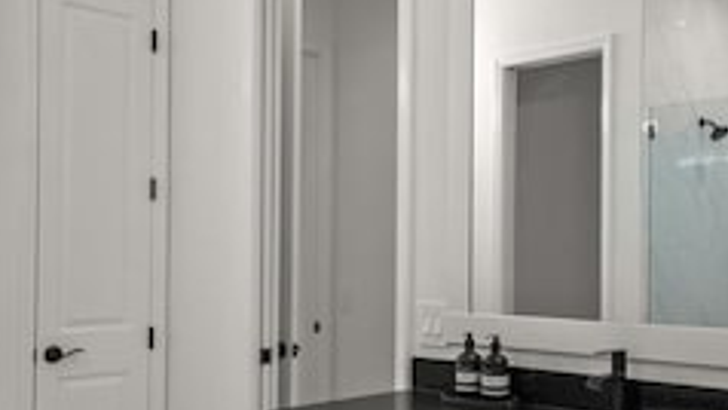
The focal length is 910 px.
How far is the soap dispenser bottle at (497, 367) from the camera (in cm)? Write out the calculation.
Edges: (496, 335), (496, 400)
Actual size ~ 17.4 cm
Apparent size = 400 - 335 = 65 px
Depth = focal length * actual size / apparent size = 910 * 17.4 / 65 = 243.6 cm
